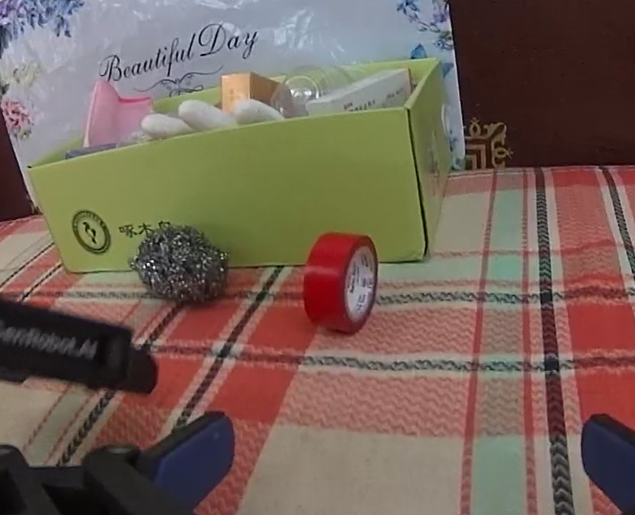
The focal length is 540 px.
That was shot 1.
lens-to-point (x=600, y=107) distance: 37 cm
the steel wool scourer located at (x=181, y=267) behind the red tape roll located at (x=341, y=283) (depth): 4 cm
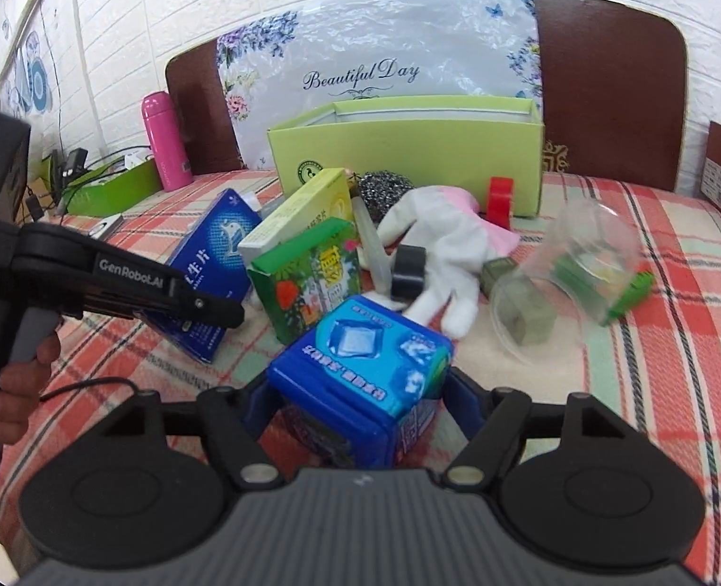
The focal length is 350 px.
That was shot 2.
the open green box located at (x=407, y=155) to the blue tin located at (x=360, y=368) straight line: 25 cm
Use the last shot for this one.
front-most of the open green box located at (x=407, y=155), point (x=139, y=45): the open green box located at (x=407, y=155)
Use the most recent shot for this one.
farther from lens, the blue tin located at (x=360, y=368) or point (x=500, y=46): point (x=500, y=46)
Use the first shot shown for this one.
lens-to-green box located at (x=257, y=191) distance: 31 cm
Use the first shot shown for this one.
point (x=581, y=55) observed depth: 36 cm
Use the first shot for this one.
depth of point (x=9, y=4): 48 cm
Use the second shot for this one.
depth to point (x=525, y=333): 18 cm
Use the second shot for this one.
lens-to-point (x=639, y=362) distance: 16 cm
